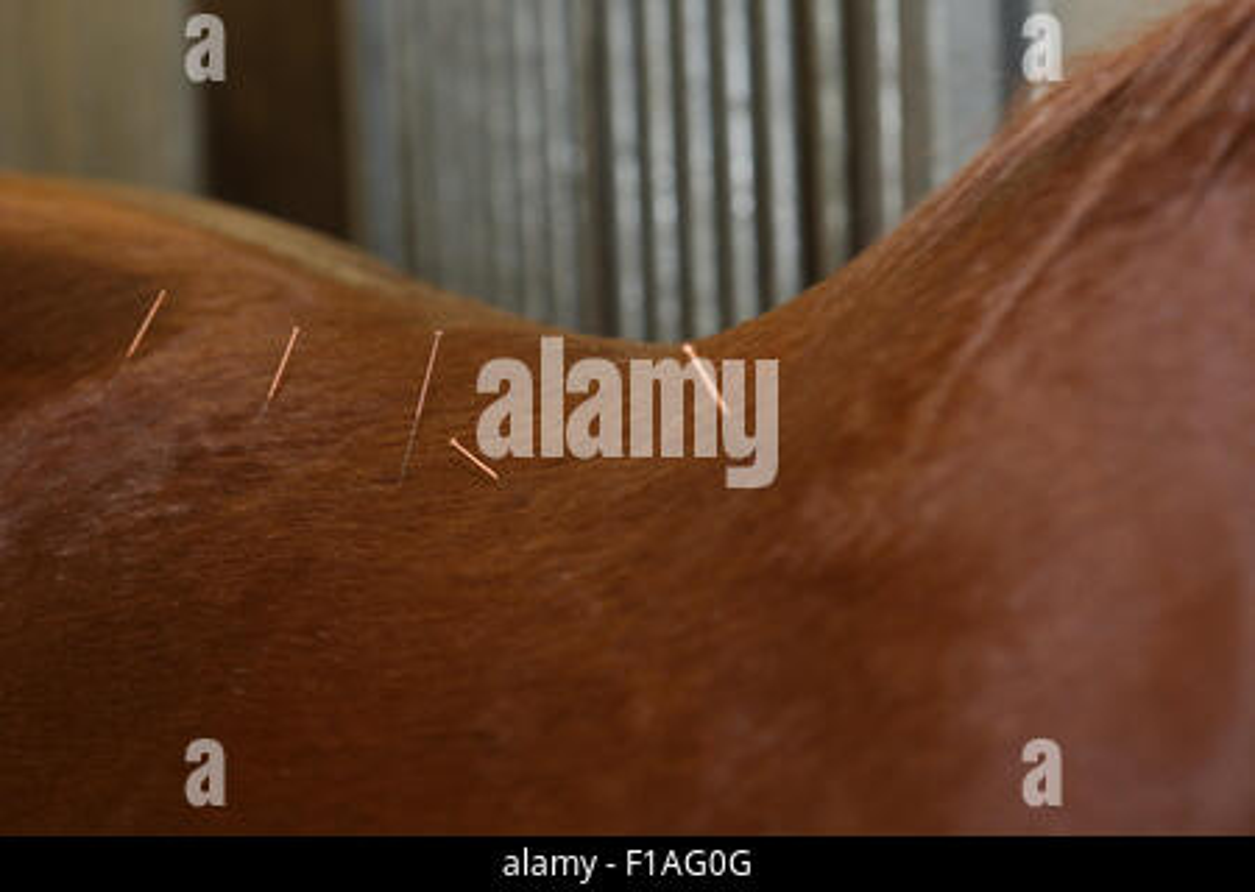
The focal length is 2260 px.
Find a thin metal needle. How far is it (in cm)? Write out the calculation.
Position in the image: (419, 405)
Edges: (402, 480), (439, 333)
Size in the image = sqrt((439 - 402)^2 + (480 - 333)^2) = 152 px
Real size: about 6.0 cm
Depth = focal length * real size / size in the image = 2260 * 6.0 / 152 = 89.2 cm
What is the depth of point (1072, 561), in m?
0.670
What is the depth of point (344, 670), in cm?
78.1
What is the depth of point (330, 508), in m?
0.849
